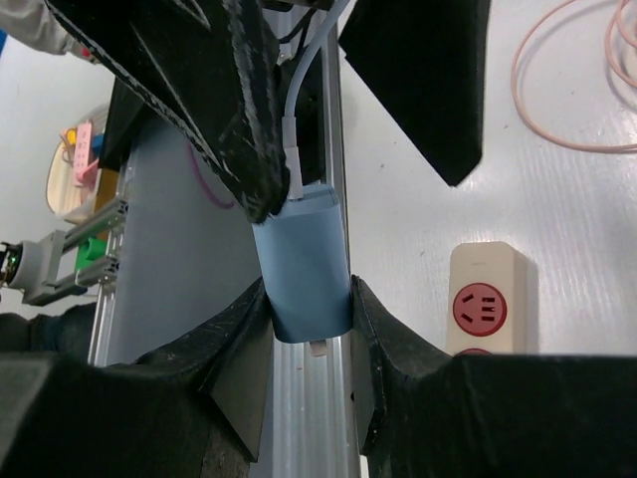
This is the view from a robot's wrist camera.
1. How wide is the blue charger @ <302, 241>, so I know how far to open the claw?
approximately 2.6 cm
2. What's the distance to the blue charger @ <302, 241> from the camera position?
approximately 11.4 cm
3. How long is it, the blue charger @ <302, 241>?
approximately 4.4 cm
